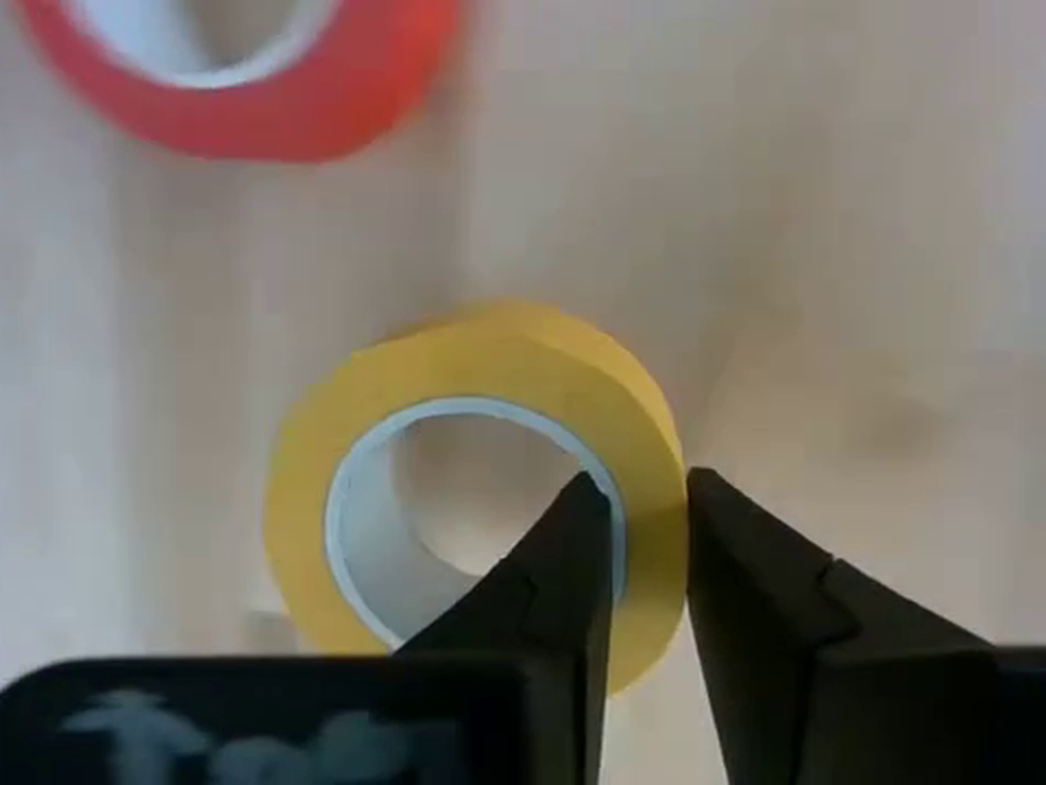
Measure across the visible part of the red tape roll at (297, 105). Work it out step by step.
Actual size: about 5.4 cm
Opposite edges: (68, 80), (430, 80)
Apparent size = 430 - 68 = 362 px
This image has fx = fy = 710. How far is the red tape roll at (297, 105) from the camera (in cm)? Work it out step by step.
Distance from the camera = focal length * actual size / apparent size = 710 * 5.4 / 362 = 10.6 cm
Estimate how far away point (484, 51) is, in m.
0.118
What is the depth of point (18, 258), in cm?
13.5
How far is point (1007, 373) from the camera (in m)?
0.124
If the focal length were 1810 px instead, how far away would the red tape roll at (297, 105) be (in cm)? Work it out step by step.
Distance from the camera = focal length * actual size / apparent size = 1810 * 5.4 / 362 = 27.0 cm
